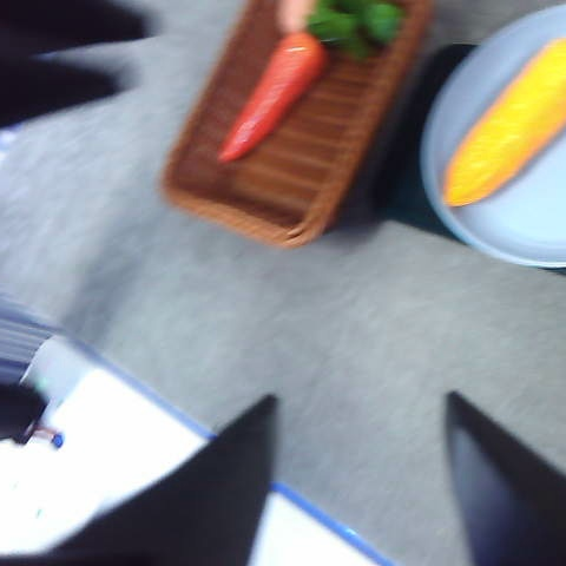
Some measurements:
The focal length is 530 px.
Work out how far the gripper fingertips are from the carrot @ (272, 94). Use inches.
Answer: 16.3 inches
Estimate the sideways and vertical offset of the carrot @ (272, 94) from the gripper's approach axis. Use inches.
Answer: left: 3.0 inches / up: 2.2 inches
